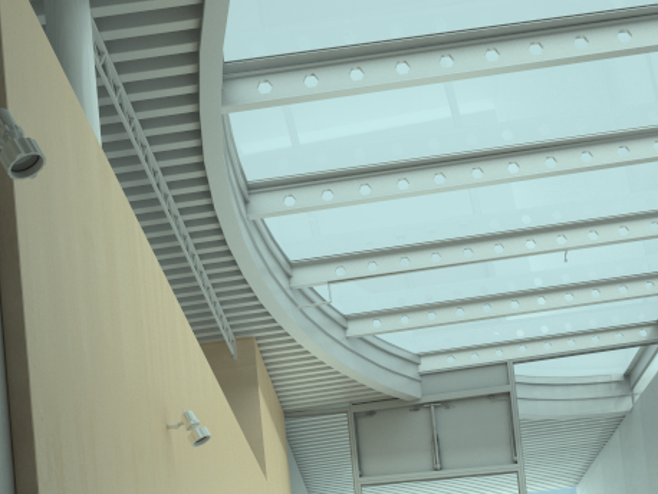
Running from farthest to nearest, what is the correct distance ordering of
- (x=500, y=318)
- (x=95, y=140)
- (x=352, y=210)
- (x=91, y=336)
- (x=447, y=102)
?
(x=500, y=318) → (x=352, y=210) → (x=447, y=102) → (x=95, y=140) → (x=91, y=336)

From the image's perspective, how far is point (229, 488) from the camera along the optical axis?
878cm

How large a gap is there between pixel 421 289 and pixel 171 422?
6.76 metres

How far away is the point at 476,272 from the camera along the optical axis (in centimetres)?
1298

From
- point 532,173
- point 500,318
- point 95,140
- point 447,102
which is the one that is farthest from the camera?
point 500,318

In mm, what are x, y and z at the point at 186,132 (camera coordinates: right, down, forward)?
(-892, -660, 8679)

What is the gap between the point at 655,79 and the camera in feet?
32.2

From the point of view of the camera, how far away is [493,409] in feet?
49.4

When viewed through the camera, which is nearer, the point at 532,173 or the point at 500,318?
the point at 532,173

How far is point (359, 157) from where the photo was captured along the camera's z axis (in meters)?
10.3

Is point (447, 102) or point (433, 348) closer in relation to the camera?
point (447, 102)

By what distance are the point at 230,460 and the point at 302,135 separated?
246 centimetres

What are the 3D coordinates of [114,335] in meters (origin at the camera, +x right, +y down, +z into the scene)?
(-0.92, 0.38, 5.58)

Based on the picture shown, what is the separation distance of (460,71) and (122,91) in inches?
88.8

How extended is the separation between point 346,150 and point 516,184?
1750 mm

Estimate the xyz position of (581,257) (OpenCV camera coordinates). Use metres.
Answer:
(2.55, 0.07, 12.99)

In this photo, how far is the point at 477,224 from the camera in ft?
38.9

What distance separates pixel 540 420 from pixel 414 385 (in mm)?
1590

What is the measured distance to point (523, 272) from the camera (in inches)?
518

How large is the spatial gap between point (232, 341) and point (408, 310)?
2.27 metres

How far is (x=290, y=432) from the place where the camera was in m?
15.0

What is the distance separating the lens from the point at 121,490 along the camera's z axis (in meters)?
5.18

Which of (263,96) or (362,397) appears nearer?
(263,96)
